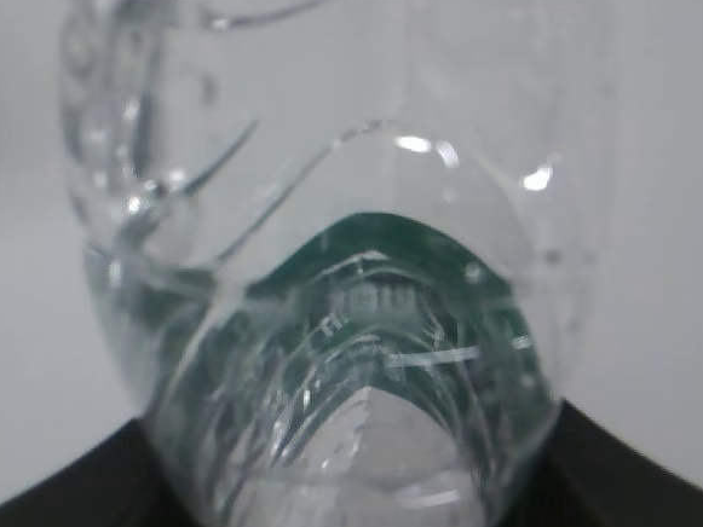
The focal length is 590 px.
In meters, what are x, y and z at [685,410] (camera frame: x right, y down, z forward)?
(0.176, 0.077, 0.319)

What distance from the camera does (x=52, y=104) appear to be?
31.5 cm

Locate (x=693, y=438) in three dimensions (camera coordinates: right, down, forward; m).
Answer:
(0.180, 0.092, 0.318)

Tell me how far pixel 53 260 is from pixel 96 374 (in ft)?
0.276

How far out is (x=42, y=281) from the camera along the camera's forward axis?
0.346 m

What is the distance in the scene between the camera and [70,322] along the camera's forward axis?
0.374 metres

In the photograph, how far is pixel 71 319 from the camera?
1.228 ft

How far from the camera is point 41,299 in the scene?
350 mm

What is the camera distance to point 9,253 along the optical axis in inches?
12.63

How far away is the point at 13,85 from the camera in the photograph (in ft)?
0.958

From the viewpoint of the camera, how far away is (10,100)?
293mm

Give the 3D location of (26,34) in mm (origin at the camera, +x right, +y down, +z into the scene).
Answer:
(-160, -113, 290)

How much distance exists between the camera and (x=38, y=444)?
1.243ft
